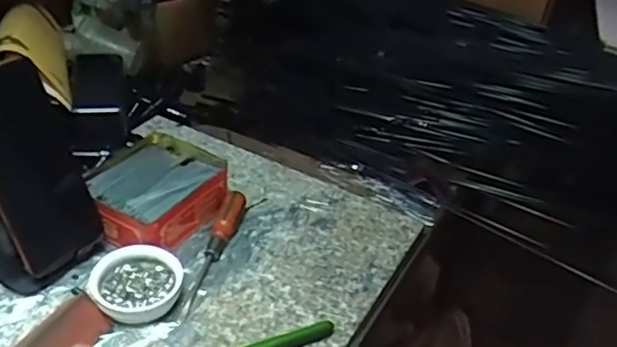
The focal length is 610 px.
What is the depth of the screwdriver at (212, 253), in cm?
55.0
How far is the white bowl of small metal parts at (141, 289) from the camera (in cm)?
50.9
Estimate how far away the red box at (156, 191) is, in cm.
59.2
